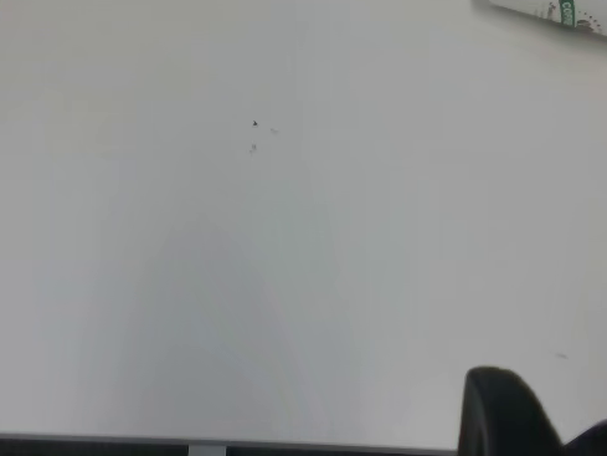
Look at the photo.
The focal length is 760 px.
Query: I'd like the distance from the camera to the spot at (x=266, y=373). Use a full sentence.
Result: The distance from the camera to the spot at (x=266, y=373) is 0.478 m.
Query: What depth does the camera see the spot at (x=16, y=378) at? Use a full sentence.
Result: Along the camera's viewing axis, the spot at (x=16, y=378) is 0.475 m out.
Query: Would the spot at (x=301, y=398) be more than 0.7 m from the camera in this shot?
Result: nope
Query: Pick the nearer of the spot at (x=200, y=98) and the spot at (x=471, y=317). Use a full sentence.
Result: Depth-wise, of the spot at (x=200, y=98) and the spot at (x=471, y=317), the nearer is the spot at (x=471, y=317).
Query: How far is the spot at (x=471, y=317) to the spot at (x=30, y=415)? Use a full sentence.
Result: The actual distance between the spot at (x=471, y=317) and the spot at (x=30, y=415) is close to 0.285 m.
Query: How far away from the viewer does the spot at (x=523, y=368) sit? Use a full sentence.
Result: The camera's distance to the spot at (x=523, y=368) comes out to 0.483 m.
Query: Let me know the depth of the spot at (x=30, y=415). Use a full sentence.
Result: The spot at (x=30, y=415) is at a depth of 0.464 m.
